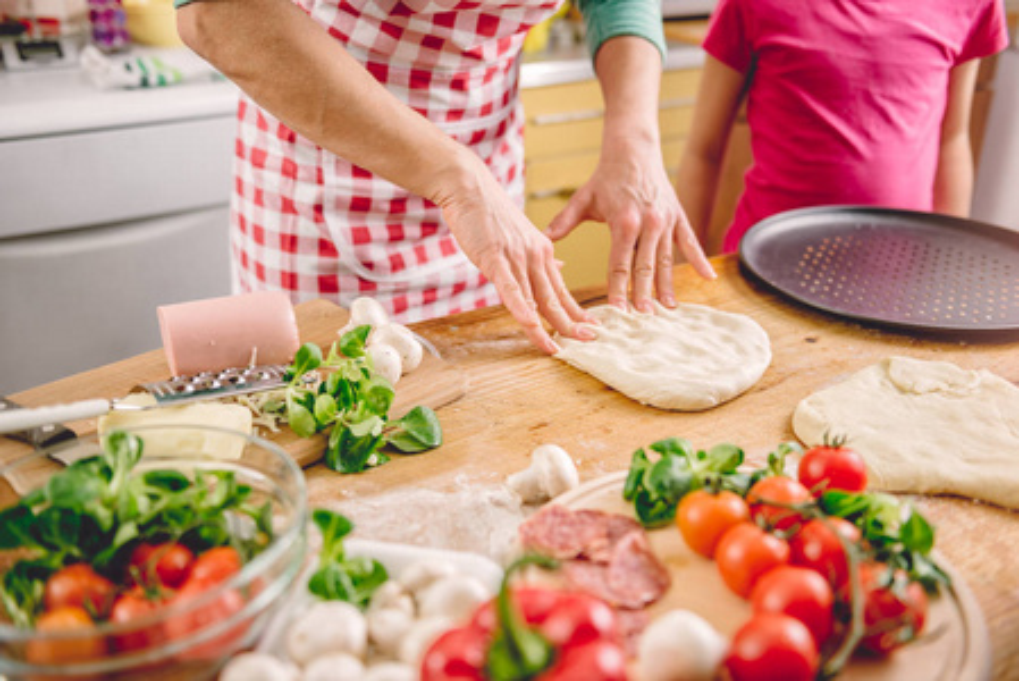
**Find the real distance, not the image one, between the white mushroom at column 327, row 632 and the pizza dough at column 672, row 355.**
549mm

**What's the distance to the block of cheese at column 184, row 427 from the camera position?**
814mm

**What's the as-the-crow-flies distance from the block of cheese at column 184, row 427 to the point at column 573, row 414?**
372mm

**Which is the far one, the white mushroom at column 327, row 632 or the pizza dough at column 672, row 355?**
the pizza dough

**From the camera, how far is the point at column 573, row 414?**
1058mm

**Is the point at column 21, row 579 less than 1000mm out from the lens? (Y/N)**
Y

